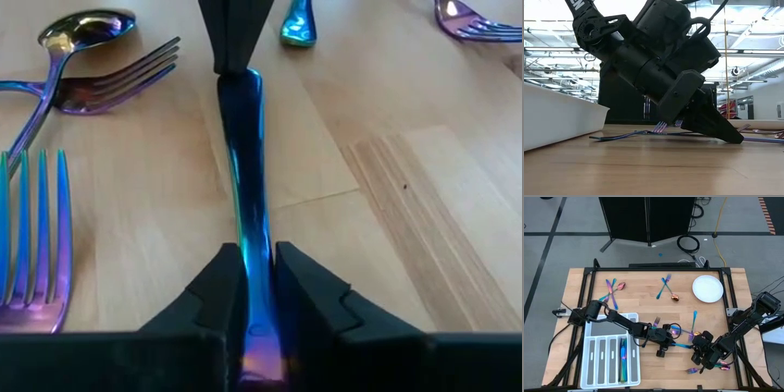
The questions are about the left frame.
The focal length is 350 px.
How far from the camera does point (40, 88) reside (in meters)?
0.133

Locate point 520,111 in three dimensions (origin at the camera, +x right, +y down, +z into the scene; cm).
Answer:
(9.6, -3.1, 13.9)

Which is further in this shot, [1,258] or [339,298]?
[1,258]

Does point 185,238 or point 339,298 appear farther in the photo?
point 185,238

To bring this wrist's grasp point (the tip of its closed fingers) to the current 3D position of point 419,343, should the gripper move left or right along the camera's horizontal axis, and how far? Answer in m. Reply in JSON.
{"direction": "right", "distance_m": 0.017}

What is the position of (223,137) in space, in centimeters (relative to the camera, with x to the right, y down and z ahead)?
(-1.4, -2.1, 12.7)

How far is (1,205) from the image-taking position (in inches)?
3.99

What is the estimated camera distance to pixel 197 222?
108mm

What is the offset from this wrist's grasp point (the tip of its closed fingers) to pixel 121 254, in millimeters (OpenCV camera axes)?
(-42, -3, -8)

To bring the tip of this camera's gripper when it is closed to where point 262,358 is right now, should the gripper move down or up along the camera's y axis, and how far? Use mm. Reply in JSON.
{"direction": "down", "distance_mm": 19}

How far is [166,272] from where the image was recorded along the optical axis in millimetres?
99

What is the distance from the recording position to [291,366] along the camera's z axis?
8.4cm

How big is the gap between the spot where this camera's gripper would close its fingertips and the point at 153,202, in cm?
4.0

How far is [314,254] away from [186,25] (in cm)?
12.4

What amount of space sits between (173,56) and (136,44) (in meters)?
0.023

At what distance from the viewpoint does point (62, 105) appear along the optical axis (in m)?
0.130

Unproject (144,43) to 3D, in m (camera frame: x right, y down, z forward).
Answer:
(-0.053, -0.069, 0.155)

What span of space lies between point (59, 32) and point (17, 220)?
0.293 ft

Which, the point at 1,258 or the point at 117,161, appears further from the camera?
the point at 117,161

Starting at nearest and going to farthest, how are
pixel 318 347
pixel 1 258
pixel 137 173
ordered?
pixel 318 347
pixel 1 258
pixel 137 173

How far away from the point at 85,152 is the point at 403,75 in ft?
0.416

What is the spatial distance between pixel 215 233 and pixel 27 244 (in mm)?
56

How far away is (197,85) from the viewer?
5.57 inches

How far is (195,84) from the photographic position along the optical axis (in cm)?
14.2

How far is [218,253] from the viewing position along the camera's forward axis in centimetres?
9.6

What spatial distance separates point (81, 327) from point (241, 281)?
1.87 inches

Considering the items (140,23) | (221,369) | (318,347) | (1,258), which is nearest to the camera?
(221,369)
